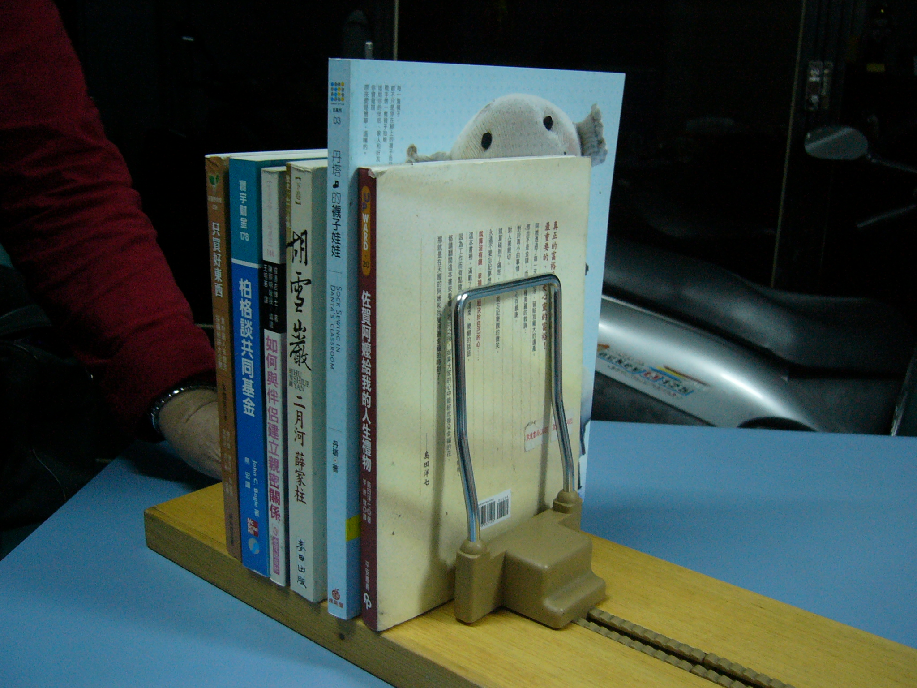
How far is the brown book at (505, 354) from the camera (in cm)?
45.7
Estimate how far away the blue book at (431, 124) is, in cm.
47.2
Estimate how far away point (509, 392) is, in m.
0.45
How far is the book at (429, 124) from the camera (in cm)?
47.2
